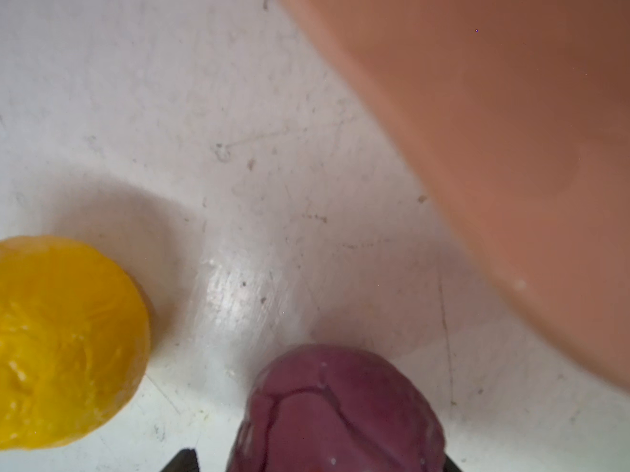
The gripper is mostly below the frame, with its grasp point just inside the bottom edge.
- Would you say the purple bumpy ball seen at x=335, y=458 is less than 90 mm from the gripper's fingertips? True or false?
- true
